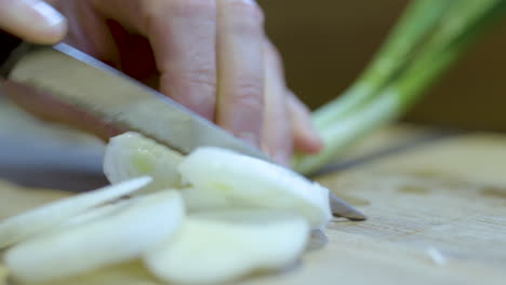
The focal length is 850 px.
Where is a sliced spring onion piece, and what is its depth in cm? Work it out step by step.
Position in the image: (250, 186)
Edges: (180, 170), (328, 203)
Size in the image = √((328 - 180)² + (203 - 170)²) = 152 px
True size ≈ 4.5 cm
Distance from the camera = focal length · true size / size in the image = 850 · 4.5 / 152 = 25.2 cm
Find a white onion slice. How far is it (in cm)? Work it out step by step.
Position in the image: (141, 161)
Edges: (105, 151), (180, 175)
Size in the image = √((180 - 105)² + (175 - 151)²) = 79 px
True size ≈ 2.5 cm
Distance from the camera = focal length · true size / size in the image = 850 · 2.5 / 79 = 26.9 cm
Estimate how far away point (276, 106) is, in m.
0.365
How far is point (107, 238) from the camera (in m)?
0.231
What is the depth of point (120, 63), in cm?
36.6
